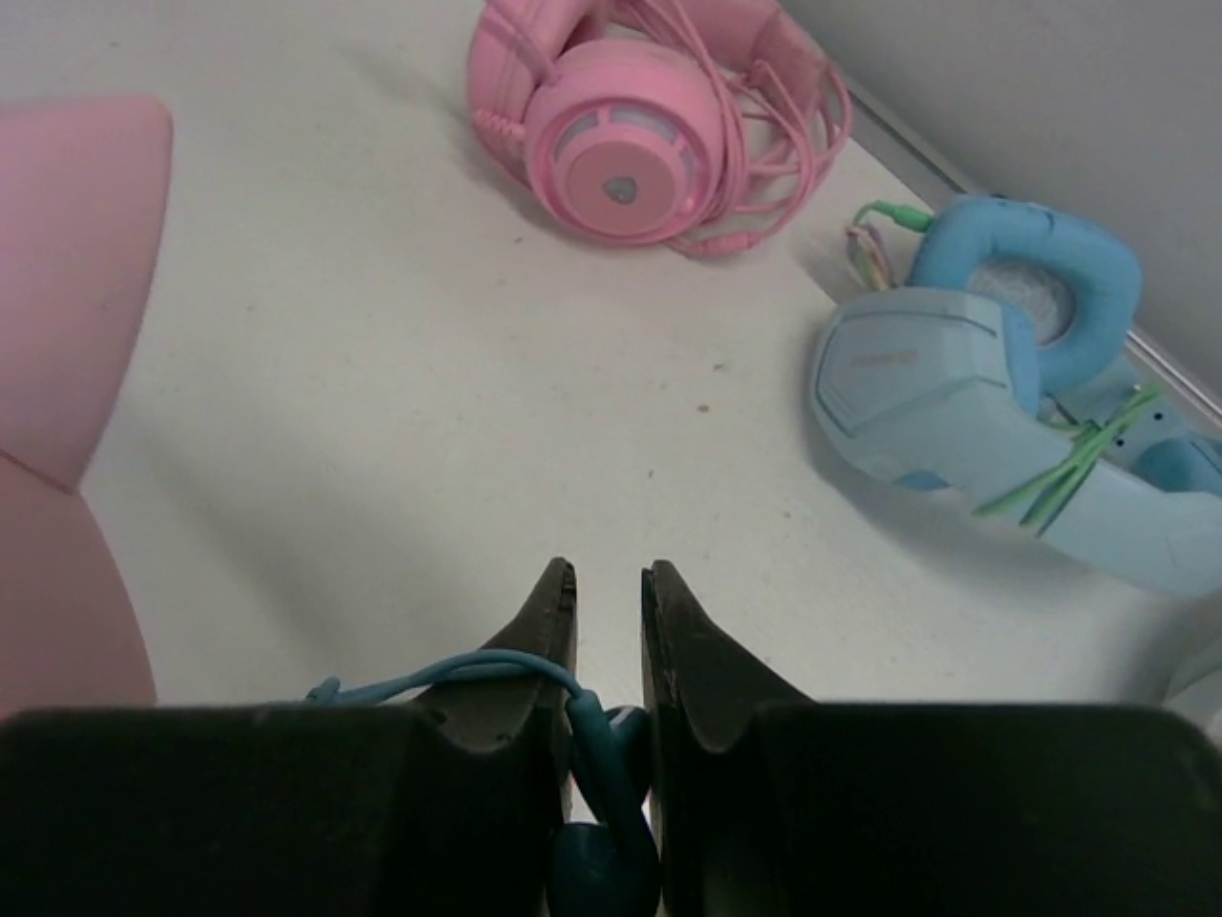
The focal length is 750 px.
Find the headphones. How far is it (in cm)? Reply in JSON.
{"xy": [621, 132], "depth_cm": 34.0}
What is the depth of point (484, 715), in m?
0.076
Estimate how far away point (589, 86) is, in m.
0.333
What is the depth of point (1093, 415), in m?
0.405
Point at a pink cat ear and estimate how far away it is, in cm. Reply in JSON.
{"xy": [86, 161], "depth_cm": 9.2}
